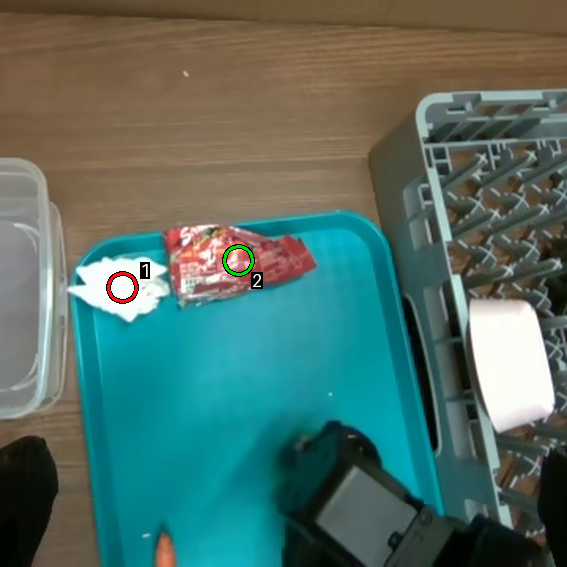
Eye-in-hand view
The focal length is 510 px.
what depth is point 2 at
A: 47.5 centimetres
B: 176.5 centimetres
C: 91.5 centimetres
A
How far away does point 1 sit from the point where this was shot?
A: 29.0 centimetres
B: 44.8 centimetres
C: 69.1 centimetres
B
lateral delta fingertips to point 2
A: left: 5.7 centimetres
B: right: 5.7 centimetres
A
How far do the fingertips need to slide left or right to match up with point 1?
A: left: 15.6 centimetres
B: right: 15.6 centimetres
A
